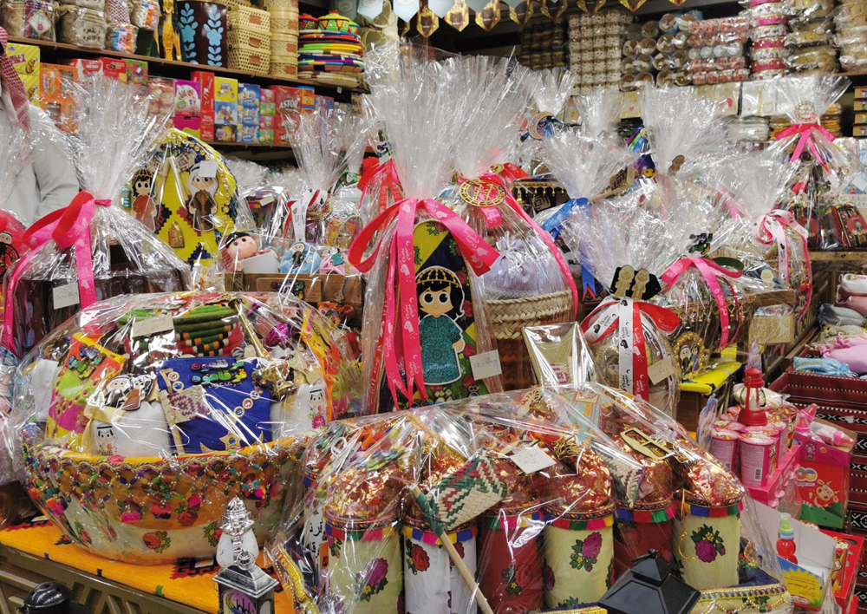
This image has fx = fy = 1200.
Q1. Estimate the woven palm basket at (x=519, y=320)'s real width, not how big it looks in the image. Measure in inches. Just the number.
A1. 8

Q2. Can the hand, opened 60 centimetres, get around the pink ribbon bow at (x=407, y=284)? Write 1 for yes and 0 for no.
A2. 1

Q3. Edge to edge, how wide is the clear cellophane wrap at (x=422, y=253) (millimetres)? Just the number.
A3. 261

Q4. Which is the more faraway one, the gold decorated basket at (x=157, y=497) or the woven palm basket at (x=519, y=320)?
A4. woven palm basket

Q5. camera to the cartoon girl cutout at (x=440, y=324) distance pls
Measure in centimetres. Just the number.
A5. 218

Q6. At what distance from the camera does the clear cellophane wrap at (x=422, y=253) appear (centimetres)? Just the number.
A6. 217

